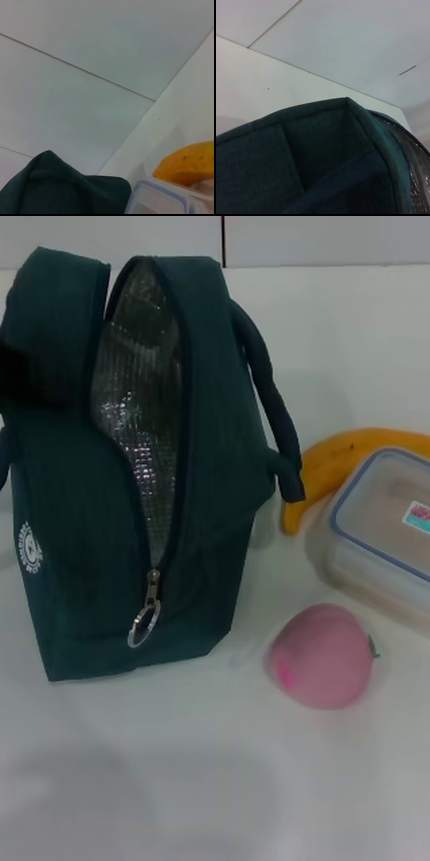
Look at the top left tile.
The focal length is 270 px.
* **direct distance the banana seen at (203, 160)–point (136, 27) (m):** 0.28
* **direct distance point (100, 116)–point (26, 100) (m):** 0.17
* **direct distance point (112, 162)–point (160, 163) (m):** 0.39
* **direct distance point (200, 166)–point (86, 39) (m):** 0.32
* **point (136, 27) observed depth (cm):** 46
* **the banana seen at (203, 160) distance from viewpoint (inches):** 10
